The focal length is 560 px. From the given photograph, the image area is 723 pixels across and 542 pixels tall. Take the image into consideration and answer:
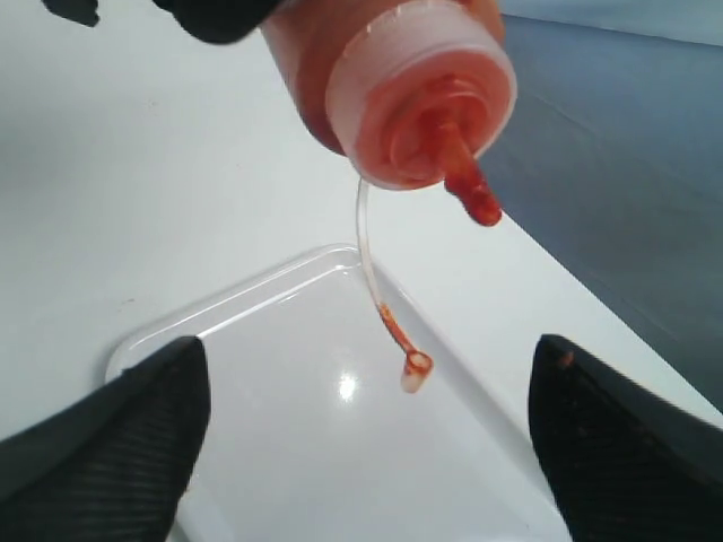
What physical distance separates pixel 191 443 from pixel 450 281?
361mm

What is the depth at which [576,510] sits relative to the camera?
0.288ft

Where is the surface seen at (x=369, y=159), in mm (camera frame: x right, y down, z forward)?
(2, -23, 140)

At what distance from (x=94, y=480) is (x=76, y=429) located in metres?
0.018

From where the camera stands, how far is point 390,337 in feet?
1.290

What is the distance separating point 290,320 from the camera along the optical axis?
14.89 inches

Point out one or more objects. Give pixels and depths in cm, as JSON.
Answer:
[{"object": "bottle", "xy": [395, 89], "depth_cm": 12.8}]

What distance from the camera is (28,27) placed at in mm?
481

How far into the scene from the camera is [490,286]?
45.4cm

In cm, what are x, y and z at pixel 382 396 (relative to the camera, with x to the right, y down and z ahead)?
(1.3, 9.6, 36.3)

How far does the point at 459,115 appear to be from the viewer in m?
0.134

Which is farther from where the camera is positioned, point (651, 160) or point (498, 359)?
point (651, 160)

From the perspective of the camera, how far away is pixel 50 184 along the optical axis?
0.390 m

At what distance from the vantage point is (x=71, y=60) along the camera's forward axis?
18.55 inches

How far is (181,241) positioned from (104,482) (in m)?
0.344

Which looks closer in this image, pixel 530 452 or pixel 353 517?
pixel 530 452

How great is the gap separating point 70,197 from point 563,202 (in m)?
0.904
